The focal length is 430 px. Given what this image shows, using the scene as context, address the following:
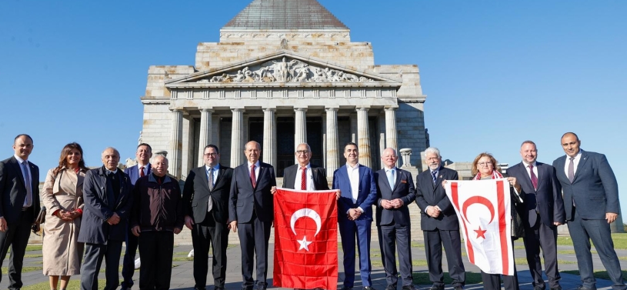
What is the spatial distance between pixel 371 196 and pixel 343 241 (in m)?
0.92

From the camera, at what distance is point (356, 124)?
34.7 meters

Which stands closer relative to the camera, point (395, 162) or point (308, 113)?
point (395, 162)

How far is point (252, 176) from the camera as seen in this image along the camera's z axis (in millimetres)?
7491

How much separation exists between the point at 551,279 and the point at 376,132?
94.5 ft

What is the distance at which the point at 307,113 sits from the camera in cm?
3467

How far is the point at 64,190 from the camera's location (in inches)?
261

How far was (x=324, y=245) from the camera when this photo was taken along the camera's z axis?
7221 millimetres

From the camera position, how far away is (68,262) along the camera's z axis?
6.33 meters

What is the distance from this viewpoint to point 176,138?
3124 centimetres

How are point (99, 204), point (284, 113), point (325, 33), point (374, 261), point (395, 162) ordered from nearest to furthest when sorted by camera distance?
point (99, 204) → point (395, 162) → point (374, 261) → point (284, 113) → point (325, 33)

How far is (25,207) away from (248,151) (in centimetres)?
366

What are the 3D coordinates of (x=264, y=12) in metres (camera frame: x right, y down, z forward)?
(-5.30, -14.26, 46.28)

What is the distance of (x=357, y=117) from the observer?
3369 cm

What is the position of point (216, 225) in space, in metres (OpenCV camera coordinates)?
(-1.68, 1.40, 7.44)

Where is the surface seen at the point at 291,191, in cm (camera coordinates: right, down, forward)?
(-37, 78, 730)

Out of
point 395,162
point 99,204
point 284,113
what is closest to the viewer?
point 99,204

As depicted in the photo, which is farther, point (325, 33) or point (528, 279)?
point (325, 33)

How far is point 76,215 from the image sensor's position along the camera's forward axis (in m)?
6.54

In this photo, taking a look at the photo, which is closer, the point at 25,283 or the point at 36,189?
the point at 36,189

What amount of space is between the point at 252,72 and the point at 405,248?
2706 centimetres

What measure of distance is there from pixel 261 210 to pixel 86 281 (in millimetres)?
2791

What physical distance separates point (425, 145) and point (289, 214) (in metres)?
30.7
